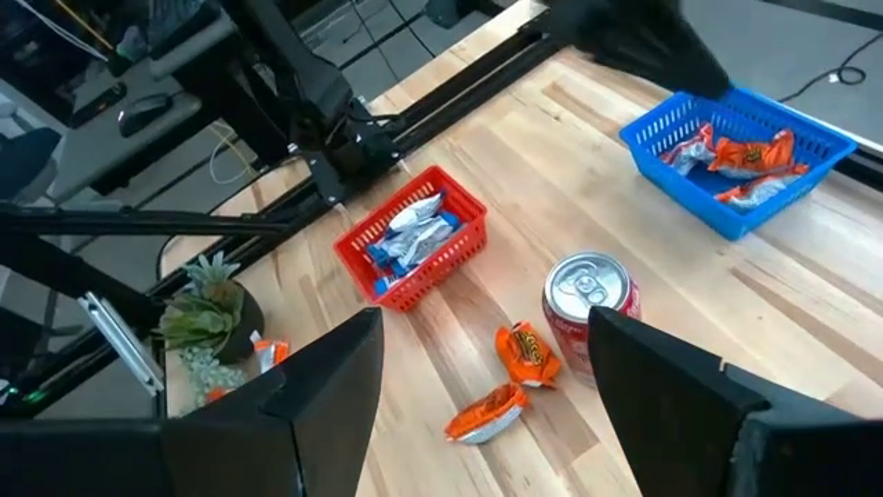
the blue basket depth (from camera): 42.9cm
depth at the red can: 29.9cm
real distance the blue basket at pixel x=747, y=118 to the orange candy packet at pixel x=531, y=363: 31.5cm
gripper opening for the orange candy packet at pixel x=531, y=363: 4.1cm
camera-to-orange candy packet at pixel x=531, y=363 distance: 38.4cm
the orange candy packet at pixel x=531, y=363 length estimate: 6.6cm
